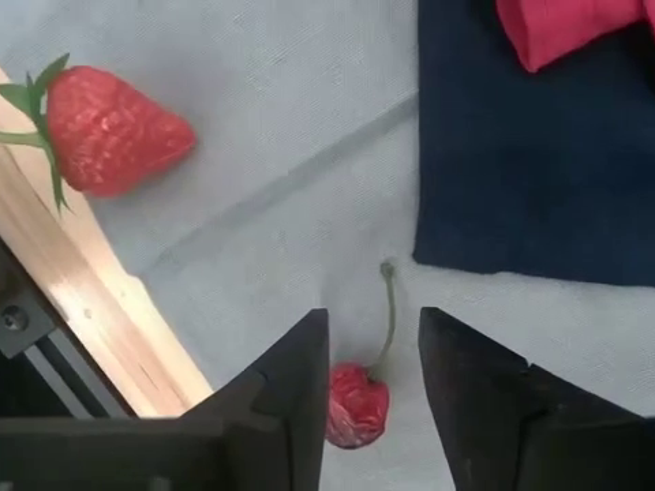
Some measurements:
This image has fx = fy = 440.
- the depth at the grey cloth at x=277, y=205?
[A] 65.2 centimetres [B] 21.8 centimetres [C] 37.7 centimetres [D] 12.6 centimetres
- D
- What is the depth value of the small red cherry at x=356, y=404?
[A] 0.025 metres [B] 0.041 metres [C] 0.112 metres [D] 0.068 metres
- C
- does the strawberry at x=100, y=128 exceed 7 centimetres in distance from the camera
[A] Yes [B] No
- A
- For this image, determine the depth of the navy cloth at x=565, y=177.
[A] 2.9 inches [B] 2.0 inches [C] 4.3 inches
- C
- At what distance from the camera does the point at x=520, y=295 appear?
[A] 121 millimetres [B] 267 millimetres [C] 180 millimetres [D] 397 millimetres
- A
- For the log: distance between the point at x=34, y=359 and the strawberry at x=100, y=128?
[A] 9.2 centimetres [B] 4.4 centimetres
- A
